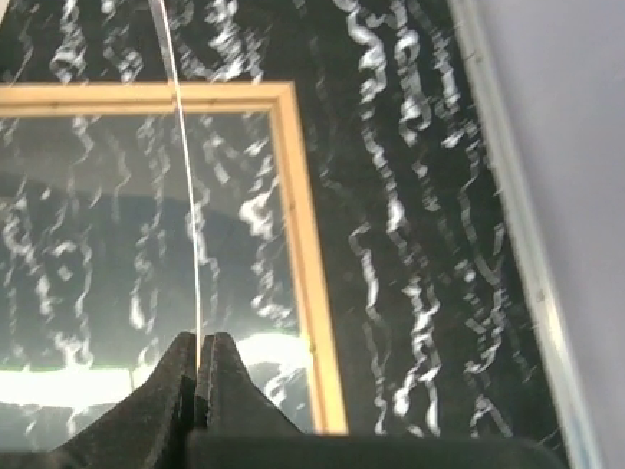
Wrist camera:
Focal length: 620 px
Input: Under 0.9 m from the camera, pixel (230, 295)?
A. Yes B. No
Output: A
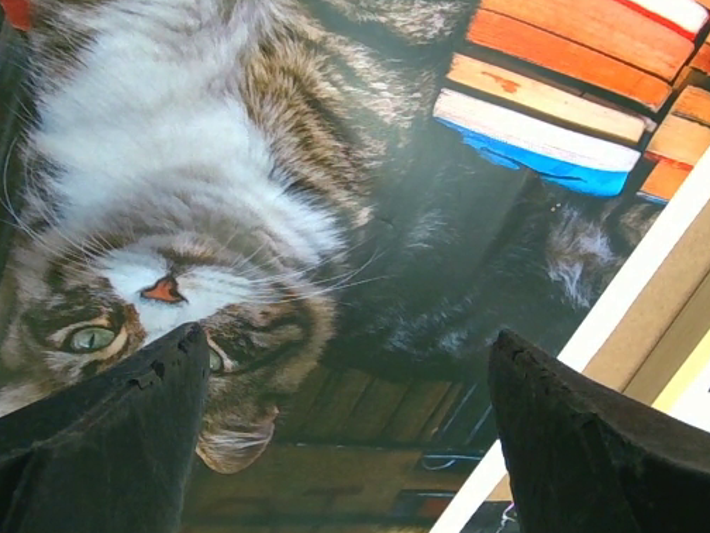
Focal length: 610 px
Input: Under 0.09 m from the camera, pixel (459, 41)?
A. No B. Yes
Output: A
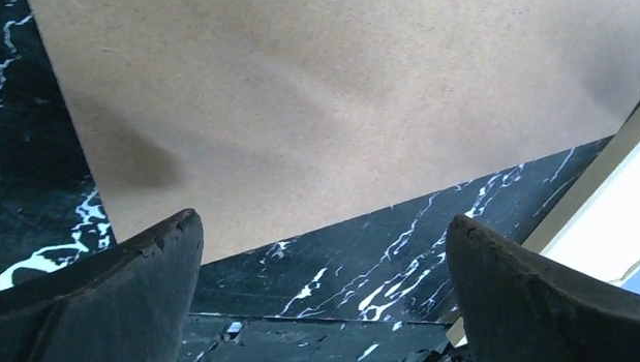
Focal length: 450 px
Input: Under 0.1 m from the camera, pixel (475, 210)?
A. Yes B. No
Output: B
